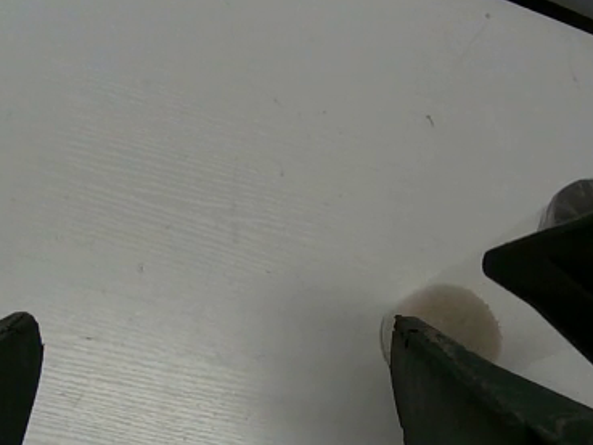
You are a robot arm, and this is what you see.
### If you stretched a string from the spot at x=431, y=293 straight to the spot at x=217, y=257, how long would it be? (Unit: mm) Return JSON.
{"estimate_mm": 131}

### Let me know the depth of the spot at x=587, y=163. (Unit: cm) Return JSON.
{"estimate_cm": 54.1}

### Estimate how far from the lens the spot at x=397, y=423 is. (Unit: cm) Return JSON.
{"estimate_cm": 37.7}

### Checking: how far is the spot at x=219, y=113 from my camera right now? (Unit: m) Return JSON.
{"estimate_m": 0.433}

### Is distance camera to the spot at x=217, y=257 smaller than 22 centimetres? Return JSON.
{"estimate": false}

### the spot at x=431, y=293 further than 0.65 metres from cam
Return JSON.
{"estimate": false}

